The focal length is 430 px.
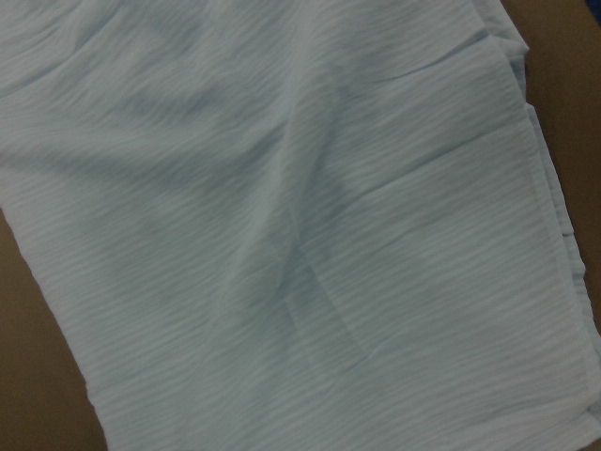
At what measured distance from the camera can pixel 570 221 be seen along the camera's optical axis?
0.25 m

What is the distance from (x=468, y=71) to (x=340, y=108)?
79 millimetres

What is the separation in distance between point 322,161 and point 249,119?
5.8 centimetres

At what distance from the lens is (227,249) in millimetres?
288

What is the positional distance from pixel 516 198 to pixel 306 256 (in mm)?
130

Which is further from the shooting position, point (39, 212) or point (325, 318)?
point (39, 212)

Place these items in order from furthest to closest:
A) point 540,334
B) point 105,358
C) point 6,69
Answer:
1. point 6,69
2. point 105,358
3. point 540,334

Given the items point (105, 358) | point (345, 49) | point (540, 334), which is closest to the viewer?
point (540, 334)

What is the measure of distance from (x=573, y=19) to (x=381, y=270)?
0.607ft

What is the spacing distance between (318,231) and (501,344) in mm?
126

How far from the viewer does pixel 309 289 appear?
0.28 meters

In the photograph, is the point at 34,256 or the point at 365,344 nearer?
the point at 365,344

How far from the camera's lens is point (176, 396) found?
11.45 inches

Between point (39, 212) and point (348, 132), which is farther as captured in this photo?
point (39, 212)

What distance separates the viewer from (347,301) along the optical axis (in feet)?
0.90

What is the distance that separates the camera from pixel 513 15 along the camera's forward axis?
0.26 meters

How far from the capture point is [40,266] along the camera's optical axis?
0.32m

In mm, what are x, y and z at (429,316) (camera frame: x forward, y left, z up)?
(261, -77, -55)

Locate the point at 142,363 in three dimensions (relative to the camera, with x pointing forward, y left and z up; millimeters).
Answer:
(295, 108, -94)

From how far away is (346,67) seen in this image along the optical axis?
0.904 ft

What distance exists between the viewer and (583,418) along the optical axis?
9.68 inches

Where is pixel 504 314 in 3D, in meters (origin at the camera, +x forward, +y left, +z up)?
(0.253, -0.118, -0.053)

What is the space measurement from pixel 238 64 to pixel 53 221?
175 millimetres
